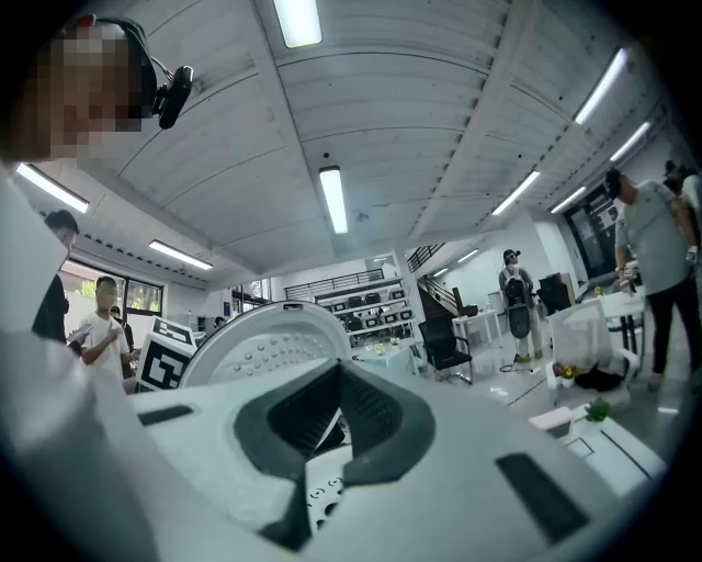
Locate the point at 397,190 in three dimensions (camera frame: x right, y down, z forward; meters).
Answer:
(0.820, -1.317, 2.194)

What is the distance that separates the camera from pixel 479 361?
7.221 feet

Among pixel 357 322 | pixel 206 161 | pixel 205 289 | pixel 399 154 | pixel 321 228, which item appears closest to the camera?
pixel 206 161

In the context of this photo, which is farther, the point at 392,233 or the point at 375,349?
the point at 392,233

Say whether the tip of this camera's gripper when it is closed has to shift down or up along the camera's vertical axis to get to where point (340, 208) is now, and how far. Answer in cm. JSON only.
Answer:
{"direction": "up", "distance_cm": 90.4}

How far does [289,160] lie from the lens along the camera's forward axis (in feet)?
4.778

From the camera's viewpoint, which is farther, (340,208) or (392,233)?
(392,233)

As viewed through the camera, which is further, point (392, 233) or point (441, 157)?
point (392, 233)

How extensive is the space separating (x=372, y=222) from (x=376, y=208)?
406mm

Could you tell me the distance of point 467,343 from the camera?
5.806 feet

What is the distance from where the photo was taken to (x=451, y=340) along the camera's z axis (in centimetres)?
206.0

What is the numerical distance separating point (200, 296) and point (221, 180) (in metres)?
3.339

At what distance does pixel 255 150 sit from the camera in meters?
1.242

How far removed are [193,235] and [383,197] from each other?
2947 millimetres

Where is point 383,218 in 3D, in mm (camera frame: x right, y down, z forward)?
(760, -1118, 2880)

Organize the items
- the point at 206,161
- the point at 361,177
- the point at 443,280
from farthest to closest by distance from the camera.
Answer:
the point at 443,280, the point at 361,177, the point at 206,161

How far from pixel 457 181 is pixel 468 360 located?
2.437 meters

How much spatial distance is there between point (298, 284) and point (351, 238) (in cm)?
205.3

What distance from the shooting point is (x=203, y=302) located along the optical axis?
344.9 cm

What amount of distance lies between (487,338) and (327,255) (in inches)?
167.08

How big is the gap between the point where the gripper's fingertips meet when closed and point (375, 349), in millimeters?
2605

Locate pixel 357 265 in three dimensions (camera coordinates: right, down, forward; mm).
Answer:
(437, -430, 4720)

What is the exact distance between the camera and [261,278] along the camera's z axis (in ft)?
12.060

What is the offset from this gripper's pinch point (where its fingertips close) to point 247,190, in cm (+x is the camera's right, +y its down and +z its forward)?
(-111.3, -111.9, 156.9)

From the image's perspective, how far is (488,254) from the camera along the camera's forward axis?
3730mm

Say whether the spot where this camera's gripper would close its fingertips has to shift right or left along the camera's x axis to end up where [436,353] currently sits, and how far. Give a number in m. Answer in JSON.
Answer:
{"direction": "right", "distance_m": 1.331}

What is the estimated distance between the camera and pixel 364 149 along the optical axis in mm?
1501
